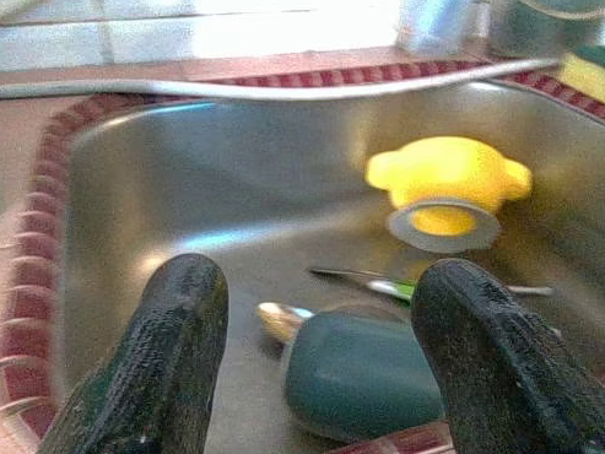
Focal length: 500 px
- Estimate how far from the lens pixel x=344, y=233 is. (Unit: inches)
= 19.2
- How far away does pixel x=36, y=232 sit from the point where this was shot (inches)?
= 8.9
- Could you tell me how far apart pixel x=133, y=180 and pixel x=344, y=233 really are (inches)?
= 8.2
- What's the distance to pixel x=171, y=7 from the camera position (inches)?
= 16.8
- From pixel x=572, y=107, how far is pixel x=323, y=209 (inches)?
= 8.9
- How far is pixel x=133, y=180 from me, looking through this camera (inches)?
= 14.8
